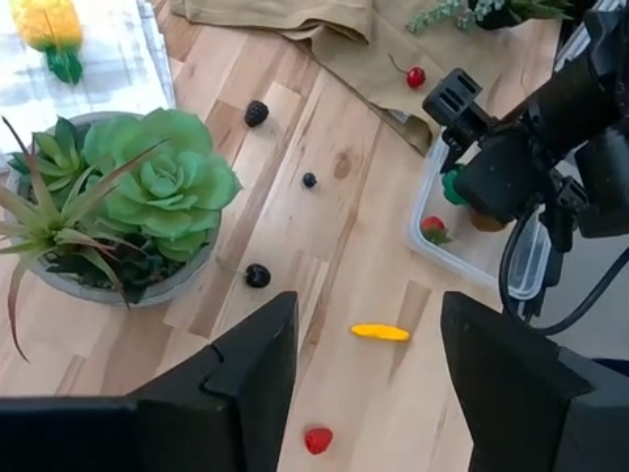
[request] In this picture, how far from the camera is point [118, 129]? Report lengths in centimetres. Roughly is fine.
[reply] 27cm
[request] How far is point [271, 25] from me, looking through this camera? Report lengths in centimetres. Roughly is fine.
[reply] 48cm
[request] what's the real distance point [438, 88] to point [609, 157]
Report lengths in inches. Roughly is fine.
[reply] 6in
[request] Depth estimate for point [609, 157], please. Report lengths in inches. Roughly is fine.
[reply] 11in
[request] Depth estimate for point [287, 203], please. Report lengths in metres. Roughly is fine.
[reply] 0.46m
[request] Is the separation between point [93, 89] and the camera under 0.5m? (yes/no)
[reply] yes
